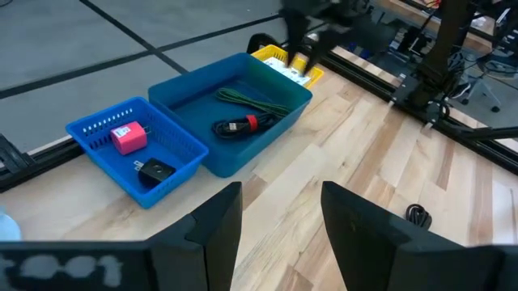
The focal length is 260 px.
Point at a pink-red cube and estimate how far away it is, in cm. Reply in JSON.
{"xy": [128, 138], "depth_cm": 37.0}
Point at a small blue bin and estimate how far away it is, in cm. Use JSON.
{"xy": [98, 132], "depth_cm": 36.9}
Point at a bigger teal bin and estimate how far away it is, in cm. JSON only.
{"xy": [284, 92], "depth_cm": 54.7}
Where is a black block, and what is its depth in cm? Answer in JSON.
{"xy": [154, 169], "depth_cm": 34.7}
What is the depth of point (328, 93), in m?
0.67
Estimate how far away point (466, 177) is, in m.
0.57
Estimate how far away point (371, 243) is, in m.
0.07
